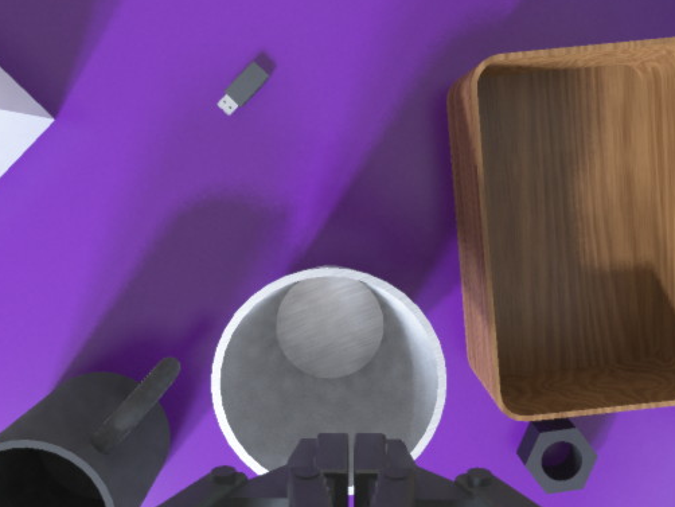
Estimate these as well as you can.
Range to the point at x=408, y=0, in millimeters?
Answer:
roughly 327 mm
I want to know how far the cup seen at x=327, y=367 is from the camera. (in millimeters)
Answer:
roughly 345 mm
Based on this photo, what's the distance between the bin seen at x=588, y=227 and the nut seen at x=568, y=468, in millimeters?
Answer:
roughly 124 mm
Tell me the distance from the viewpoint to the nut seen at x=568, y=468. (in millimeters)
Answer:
roughly 348 mm
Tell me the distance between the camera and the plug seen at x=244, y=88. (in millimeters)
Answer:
roughly 326 mm
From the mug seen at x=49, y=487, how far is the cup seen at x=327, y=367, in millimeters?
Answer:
roughly 150 mm
